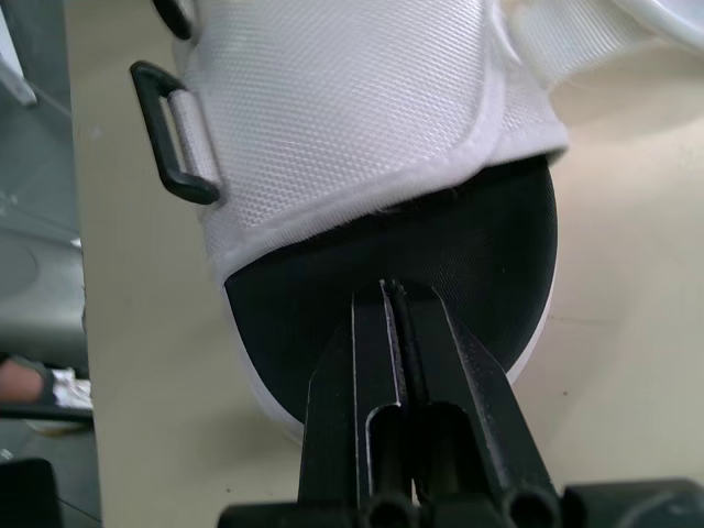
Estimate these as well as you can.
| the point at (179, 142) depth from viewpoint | 0.10 m |
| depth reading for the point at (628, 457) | 0.10 m |
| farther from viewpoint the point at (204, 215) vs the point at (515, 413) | The point at (204, 215) |
